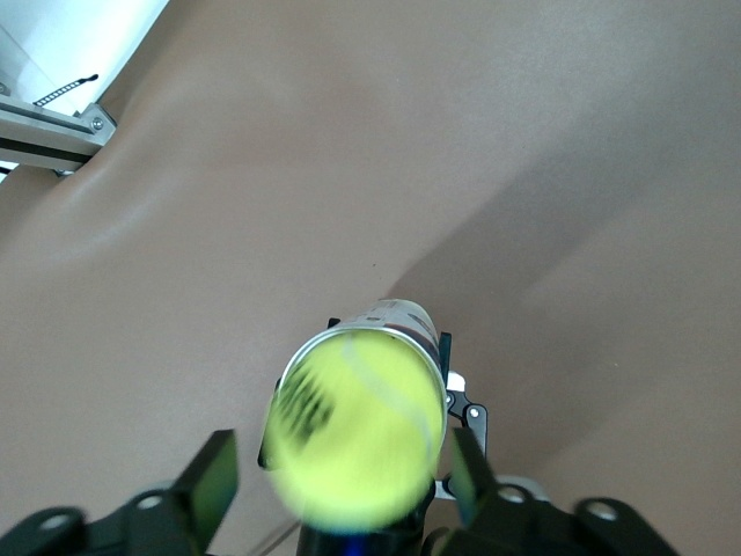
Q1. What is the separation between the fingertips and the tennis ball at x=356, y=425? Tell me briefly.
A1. The tennis ball at x=356, y=425 is located 0.6 inches from the end effector's fingertips.

